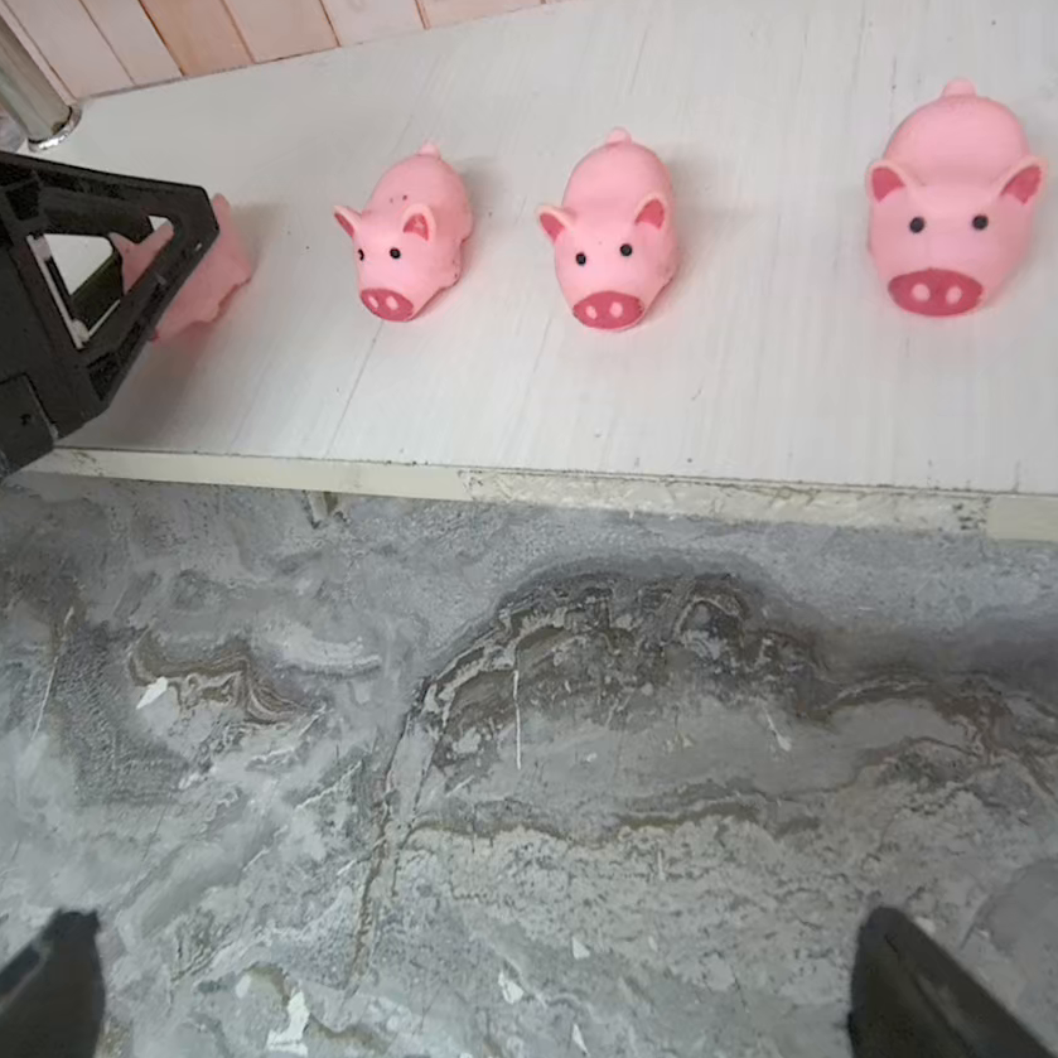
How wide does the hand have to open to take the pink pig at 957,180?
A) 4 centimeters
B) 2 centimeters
A) 4 centimeters
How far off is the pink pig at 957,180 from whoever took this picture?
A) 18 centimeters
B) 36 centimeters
A) 18 centimeters
